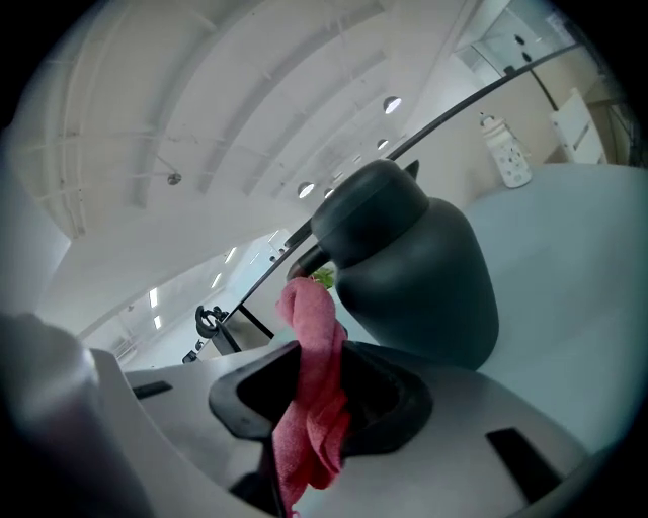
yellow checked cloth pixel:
not in view
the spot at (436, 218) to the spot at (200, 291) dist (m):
6.7
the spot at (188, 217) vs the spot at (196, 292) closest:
spot at (188, 217)
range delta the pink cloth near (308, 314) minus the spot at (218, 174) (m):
-2.6
